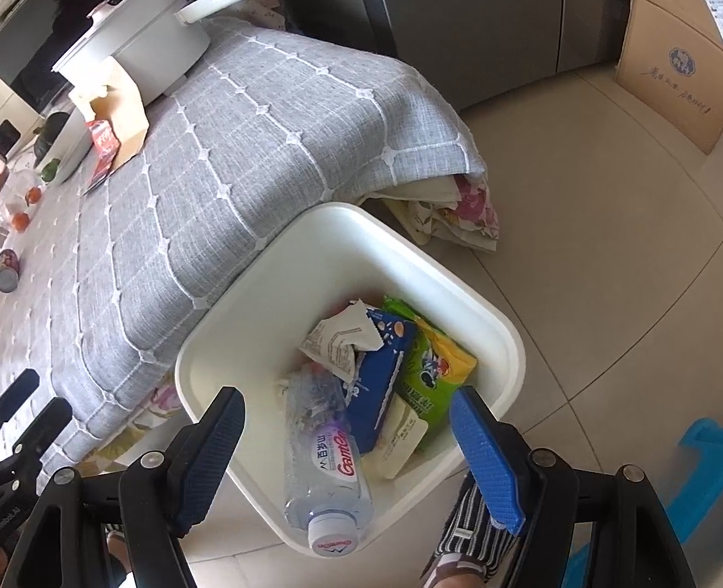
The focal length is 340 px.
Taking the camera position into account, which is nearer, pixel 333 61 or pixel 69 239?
pixel 333 61

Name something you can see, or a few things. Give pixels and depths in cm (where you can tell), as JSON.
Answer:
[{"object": "white bin", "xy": [248, 345], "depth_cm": 32.2}, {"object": "green packet", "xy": [431, 372], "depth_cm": 35.1}, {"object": "clear plastic bottle", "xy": [325, 460]}, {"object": "crumpled white wrapper", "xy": [341, 342], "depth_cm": 37.2}, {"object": "blue packet", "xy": [379, 378], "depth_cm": 35.4}, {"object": "blue stool", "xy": [699, 494]}]

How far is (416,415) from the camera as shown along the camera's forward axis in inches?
13.72

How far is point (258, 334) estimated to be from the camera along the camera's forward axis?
325 mm

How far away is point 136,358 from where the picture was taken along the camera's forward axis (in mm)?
241

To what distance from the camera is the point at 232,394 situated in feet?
0.334

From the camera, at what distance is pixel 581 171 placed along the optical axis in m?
0.512

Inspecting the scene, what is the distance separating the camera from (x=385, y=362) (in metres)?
0.353

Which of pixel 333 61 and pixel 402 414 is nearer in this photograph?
pixel 333 61

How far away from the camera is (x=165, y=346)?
0.832 feet

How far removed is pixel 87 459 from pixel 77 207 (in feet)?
1.177

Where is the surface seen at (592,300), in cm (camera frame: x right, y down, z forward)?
(36.1, 0.8, 43.7)

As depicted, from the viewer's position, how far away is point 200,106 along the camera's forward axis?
1.077 feet

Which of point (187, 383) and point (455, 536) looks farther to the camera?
point (455, 536)

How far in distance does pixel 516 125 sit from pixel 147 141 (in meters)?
0.653

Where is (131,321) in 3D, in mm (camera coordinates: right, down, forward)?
(-192, 22, 234)

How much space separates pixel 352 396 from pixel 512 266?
0.314 m

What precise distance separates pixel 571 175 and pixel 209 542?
0.939 meters
